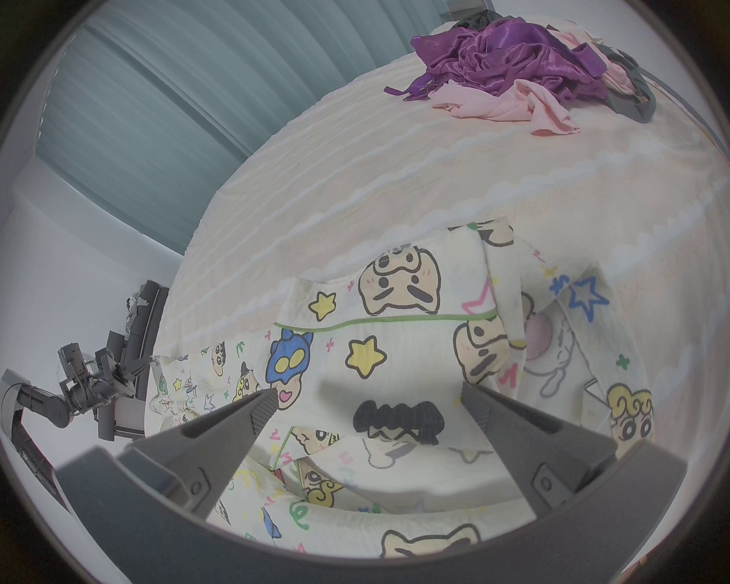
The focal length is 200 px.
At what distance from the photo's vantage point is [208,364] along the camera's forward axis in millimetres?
213

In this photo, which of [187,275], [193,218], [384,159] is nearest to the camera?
[384,159]

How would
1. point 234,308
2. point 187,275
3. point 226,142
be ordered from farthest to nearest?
point 226,142 → point 187,275 → point 234,308

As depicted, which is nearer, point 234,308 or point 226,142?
point 234,308

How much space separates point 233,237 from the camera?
0.363m

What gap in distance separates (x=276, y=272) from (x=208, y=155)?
164.3cm

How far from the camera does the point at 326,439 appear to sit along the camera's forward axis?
111mm

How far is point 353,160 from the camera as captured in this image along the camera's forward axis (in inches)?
9.15

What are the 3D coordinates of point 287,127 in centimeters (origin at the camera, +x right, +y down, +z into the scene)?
(-36.4, -78.2, 72.4)

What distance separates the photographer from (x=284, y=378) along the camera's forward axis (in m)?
0.127

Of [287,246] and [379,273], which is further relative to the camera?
[287,246]

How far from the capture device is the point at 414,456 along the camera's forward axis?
85mm

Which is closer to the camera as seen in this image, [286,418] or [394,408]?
[394,408]

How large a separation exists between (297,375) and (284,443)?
52 millimetres

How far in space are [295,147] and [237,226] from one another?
25.9 cm

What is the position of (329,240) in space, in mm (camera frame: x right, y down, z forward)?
(-33, -51, 184)

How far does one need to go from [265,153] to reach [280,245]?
71.9 centimetres

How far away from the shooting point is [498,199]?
0.115m

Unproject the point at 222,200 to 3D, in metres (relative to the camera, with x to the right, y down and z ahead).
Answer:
(-0.623, -0.407, 0.703)

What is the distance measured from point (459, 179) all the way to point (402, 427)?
0.177 metres

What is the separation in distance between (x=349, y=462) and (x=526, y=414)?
0.337 feet

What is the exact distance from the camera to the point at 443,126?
0.175m

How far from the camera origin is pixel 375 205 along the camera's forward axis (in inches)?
6.74
